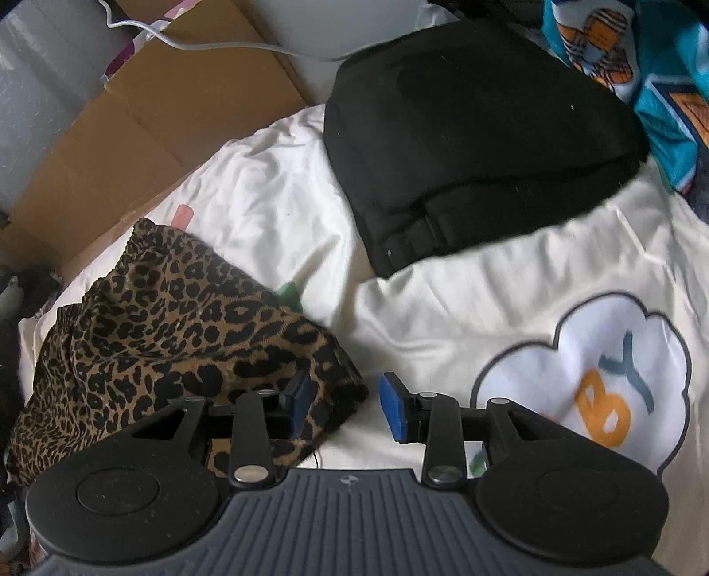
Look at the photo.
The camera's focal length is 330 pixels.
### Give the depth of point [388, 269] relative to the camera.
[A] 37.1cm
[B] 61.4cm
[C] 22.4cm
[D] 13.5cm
C

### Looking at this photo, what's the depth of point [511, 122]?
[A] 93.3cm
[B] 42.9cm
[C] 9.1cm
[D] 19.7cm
D

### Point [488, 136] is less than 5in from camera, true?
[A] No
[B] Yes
A

